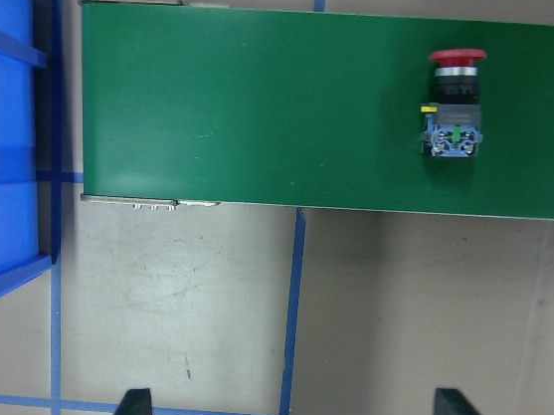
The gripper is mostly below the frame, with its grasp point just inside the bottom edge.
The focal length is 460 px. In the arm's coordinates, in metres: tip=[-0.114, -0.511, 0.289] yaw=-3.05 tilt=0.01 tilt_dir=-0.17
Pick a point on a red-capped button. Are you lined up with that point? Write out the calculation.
Red-capped button: at (450, 58)
Spot straight below the gripper: (279, 256)
Error right in the image ≈ 0.130 m
Error up in the image ≈ 0.165 m
Image right, in the arm's axes = (cos(yaw), sin(yaw)) = (cos(-3.05), sin(-3.05)) = (-0.996, -0.091)
Image up, in the arm's axes = (-sin(yaw), cos(yaw)) = (0.091, -0.996)
Move = error right · image right + error up · image up = 0.130 · (-0.996, -0.091) + 0.165 · (0.091, -0.996) = (-0.114, -0.176) m
New position = tip + move = (-0.114, -0.511) + (-0.114, -0.176) = (-0.228, -0.687) m
Distance to move = √((-0.114)² + (-0.176)²) = 0.210 m
Lined up (within 0.02 m)? 0.210 ≥ 0.02, so no
